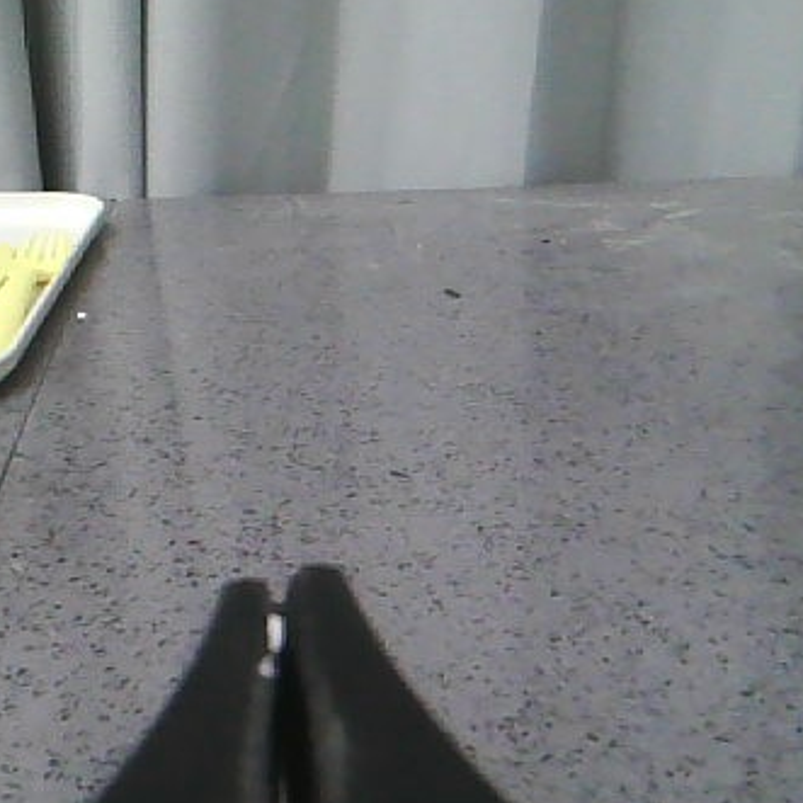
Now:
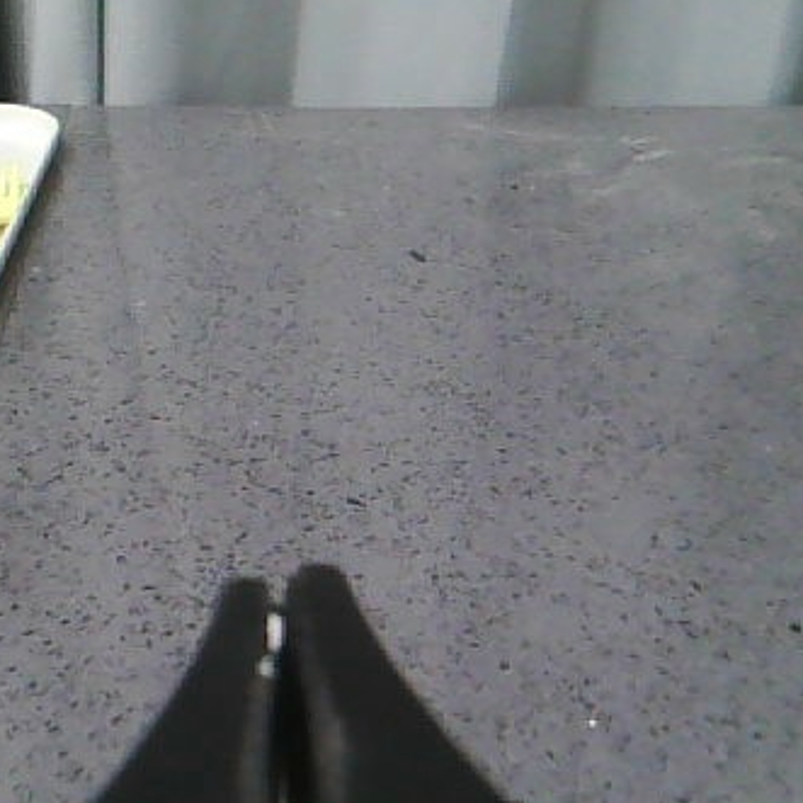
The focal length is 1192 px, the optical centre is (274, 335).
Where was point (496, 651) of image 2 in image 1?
[545, 582]
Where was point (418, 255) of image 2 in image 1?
[453, 293]
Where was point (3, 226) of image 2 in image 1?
[49, 280]
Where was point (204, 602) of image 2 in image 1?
[247, 553]
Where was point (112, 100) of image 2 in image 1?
[155, 194]
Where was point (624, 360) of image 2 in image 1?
[663, 362]
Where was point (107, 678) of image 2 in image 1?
[154, 610]
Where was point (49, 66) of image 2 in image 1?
[95, 169]
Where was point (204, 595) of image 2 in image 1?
[249, 546]
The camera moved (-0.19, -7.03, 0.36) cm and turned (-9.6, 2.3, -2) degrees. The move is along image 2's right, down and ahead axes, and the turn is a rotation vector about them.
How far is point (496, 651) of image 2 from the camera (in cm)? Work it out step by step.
Same point in image 1: (545, 582)
Lens distortion: small
Corrected for the turn = (545, 582) rotated by (9.6, -2.3, 2) degrees = (485, 386)
Shift in y = 386 - 651 = -265 px
Pixels from centre = 386 - 335 = 51 px
Depth = (focal length * move down - pixels from centre * move ahead) / shift = (1192 * (-7.03) - 51 * 0.36) / (-265) = (-8379.76 - 18.36) / (-265) = -8398.12 / (-265) = 31.7 cm
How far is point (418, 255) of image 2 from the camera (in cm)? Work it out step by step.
Same point in image 1: (453, 293)
Lens distortion: small
Corrected for the turn = (453, 293) rotated by (9.6, -2.3, 2) degrees = (412, 96)
Shift in y = 96 - 255 = -159 px
Pixels from centre = 96 - 335 = -239 px
Depth = (focal length * move down - pixels from centre * move ahead) / shift = (1192 * (-7.03) - (-239) * 0.36) / (-159) = (-8379.76 - (-86.04)) / (-159) = -8293.72 / (-159) = 52.2 cm
